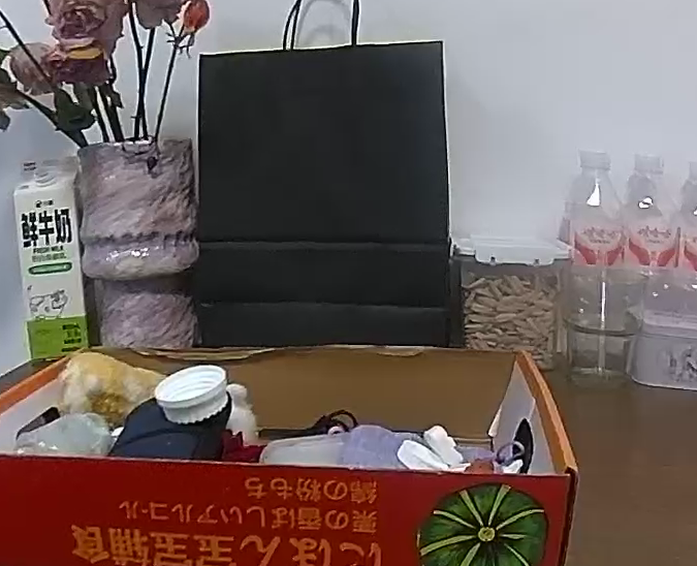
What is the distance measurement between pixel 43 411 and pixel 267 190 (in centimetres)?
36.9

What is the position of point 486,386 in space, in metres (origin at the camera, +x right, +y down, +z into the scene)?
(0.100, 0.073, 0.548)

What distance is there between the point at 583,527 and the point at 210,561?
0.221m

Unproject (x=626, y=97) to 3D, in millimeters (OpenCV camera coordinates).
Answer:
(310, -223, 818)

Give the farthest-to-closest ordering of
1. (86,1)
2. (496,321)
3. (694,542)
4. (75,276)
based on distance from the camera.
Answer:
1. (75,276)
2. (496,321)
3. (86,1)
4. (694,542)

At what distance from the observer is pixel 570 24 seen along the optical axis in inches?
32.08

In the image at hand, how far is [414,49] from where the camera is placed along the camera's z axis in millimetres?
734

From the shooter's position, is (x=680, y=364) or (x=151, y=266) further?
(x=151, y=266)

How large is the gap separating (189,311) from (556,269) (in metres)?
0.399

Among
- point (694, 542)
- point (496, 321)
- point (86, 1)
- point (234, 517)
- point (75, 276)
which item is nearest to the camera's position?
point (234, 517)

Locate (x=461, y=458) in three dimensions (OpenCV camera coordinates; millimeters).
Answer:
(66, 99, 433)

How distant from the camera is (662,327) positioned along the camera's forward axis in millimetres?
721

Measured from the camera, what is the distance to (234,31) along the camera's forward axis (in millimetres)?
872

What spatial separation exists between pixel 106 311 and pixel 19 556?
0.498m

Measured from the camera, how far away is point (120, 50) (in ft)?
2.692

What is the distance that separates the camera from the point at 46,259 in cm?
83.9

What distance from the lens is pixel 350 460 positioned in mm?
393

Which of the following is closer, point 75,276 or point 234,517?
point 234,517

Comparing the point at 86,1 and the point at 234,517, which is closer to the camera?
the point at 234,517

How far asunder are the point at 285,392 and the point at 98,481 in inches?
9.25

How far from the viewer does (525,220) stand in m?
0.857

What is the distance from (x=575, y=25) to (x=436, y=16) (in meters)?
0.155

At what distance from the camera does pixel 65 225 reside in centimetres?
83.7
